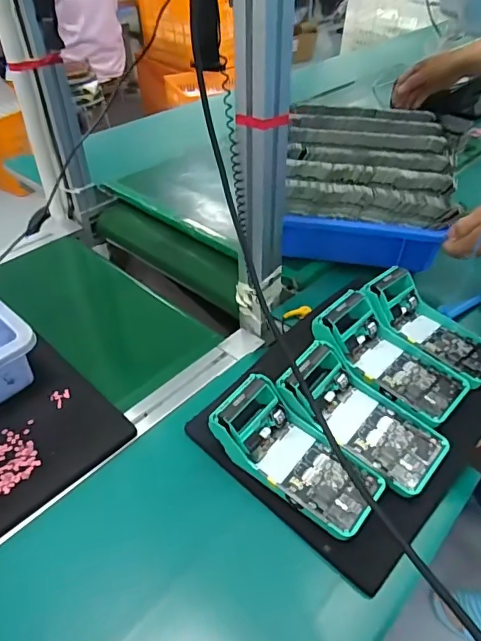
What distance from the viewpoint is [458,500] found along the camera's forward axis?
0.485 m

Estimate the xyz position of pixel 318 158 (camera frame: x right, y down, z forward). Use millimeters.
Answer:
(125, -258, 749)

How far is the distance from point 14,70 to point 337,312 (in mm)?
575

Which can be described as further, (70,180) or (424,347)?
(70,180)

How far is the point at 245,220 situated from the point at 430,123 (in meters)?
0.462

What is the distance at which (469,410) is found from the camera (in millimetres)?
507

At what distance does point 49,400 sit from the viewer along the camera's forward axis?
560 mm

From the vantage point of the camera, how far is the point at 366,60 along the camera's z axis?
225.6 centimetres

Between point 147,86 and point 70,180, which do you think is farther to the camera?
point 147,86

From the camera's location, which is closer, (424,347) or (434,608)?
(424,347)

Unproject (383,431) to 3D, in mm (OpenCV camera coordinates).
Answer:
(149, 115, 490)

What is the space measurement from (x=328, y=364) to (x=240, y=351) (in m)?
0.146

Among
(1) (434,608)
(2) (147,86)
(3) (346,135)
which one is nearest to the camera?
(3) (346,135)

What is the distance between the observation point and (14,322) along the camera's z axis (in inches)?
21.57

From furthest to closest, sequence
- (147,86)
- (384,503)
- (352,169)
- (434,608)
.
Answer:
1. (147,86)
2. (434,608)
3. (352,169)
4. (384,503)

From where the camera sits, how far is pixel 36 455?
50.4cm

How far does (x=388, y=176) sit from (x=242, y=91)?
301mm

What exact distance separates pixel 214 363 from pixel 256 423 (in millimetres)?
162

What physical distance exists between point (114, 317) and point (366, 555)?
2.609 ft

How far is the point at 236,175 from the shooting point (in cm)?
51.6

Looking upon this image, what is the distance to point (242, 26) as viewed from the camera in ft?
1.372

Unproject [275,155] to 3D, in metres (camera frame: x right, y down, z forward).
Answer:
(0.037, -0.174, 0.495)

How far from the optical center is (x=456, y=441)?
1.616 feet
